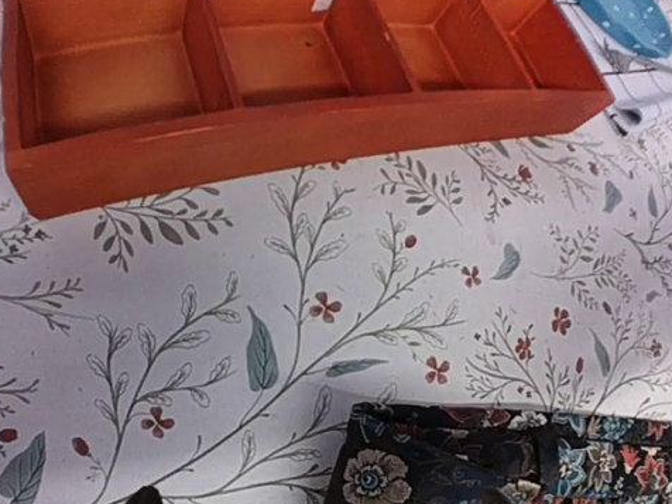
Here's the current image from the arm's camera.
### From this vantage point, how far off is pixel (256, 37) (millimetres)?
243 mm.

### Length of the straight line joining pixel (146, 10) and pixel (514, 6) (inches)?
9.5 in.

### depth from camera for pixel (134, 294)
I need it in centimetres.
18.5 cm.

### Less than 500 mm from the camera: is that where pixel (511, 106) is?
Yes.

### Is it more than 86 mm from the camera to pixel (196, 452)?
Yes.

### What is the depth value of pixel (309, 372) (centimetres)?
20.1 cm.

